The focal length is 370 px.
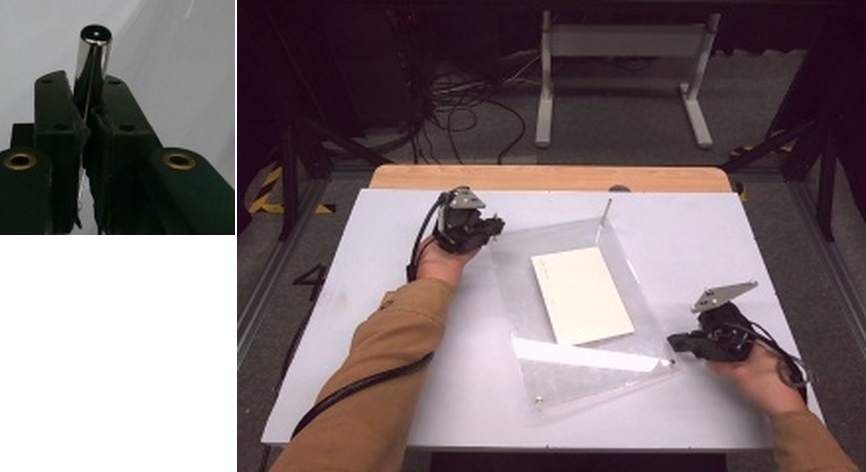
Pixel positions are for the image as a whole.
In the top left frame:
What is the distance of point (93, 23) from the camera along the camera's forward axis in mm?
208

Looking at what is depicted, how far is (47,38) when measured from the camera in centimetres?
19.7

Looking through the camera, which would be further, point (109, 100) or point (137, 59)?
point (137, 59)

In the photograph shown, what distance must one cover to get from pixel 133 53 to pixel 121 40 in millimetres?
11

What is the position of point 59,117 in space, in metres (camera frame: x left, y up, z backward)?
(0.014, 0.000, -0.089)

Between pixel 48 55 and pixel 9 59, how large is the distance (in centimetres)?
2.0

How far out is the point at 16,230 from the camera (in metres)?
0.058

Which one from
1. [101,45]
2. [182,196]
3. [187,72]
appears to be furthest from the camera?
[187,72]

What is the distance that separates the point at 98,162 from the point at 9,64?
11.2 cm

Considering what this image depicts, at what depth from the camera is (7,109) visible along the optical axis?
0.554 ft

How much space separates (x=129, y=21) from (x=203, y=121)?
7.1cm

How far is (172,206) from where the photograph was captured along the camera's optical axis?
0.069 m

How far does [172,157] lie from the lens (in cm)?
8.2

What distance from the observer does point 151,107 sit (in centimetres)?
18.1

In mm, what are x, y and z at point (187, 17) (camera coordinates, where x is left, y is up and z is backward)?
(-38, 56, -219)

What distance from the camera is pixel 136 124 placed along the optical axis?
88mm

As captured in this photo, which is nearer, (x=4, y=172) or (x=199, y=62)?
(x=4, y=172)

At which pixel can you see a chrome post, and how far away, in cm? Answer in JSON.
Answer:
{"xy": [93, 55], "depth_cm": 9.3}
